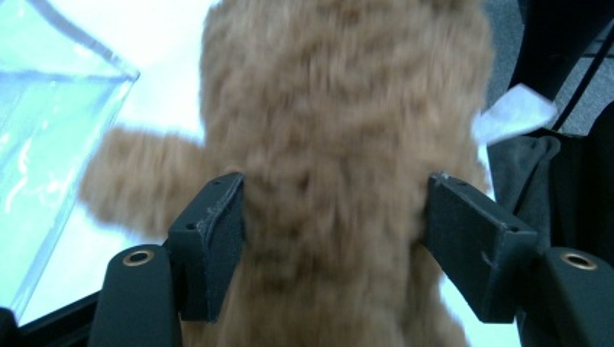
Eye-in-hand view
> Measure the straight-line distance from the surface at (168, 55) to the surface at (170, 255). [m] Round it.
Roughly 0.28 metres
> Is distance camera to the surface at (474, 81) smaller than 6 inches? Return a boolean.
True
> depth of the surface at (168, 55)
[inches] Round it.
Roughly 12 inches
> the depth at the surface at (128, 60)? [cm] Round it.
Roughly 30 centimetres
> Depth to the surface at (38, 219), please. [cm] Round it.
Roughly 23 centimetres
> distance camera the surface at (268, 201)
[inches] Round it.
Roughly 3 inches
